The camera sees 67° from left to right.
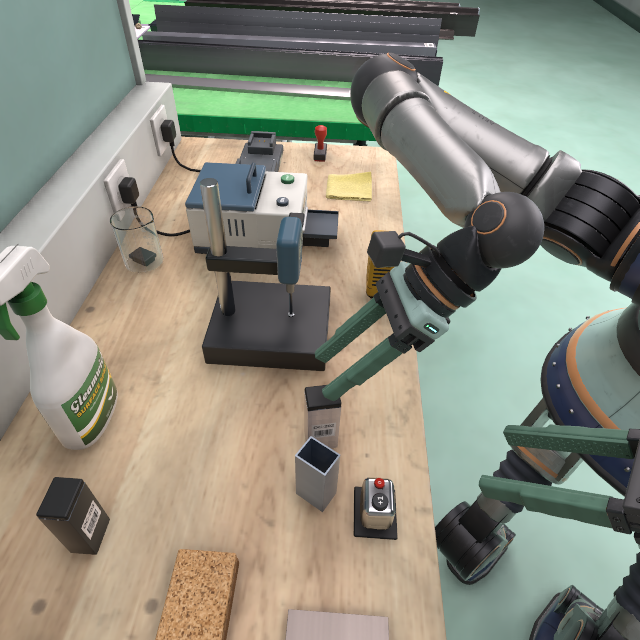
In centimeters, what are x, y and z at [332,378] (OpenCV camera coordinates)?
(1.8, 8.6, 70.8)

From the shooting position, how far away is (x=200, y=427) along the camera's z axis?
0.644 metres

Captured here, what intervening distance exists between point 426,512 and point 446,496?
38.87 inches

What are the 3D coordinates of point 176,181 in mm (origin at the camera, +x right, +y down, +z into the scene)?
(-326, -314, 1095)

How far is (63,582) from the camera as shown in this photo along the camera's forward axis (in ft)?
1.666

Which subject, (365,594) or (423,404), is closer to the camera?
(365,594)

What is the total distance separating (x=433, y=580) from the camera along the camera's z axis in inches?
20.39

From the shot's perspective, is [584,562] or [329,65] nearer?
[584,562]

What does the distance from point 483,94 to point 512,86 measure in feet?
1.133

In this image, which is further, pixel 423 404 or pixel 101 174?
pixel 423 404

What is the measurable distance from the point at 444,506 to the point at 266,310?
3.328 feet

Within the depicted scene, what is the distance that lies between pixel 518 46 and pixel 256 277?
5118mm

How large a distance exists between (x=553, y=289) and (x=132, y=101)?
6.118ft

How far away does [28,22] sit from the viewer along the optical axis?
2.417 ft

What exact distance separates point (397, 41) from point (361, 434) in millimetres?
1552

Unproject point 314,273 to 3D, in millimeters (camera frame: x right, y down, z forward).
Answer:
(-10, -85, 877)

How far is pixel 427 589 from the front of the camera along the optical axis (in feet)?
1.679

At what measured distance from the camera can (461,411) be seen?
169.1 centimetres

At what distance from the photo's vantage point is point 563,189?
57.2 cm

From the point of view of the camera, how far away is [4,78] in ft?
2.272

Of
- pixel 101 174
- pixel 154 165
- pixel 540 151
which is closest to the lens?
pixel 540 151

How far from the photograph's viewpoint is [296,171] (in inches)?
44.95

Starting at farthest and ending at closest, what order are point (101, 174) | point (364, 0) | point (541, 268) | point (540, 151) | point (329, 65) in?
point (541, 268), point (364, 0), point (329, 65), point (101, 174), point (540, 151)
